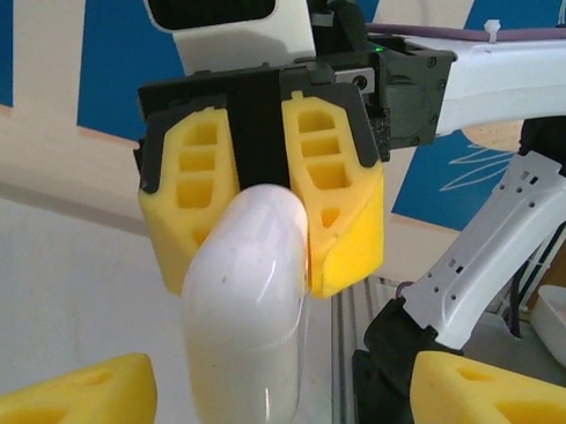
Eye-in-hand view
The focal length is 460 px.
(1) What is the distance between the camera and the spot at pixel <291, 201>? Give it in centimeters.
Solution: 10.8 centimeters or so.
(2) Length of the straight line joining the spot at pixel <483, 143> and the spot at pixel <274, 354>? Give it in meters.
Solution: Around 0.708 meters.
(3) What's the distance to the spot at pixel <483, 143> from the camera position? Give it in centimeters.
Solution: I'd say 70.2 centimeters.
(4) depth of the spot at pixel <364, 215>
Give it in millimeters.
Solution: The depth is 115 millimeters.
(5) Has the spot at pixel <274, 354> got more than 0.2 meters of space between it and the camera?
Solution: no
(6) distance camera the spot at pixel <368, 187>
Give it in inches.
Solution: Close to 4.6 inches.
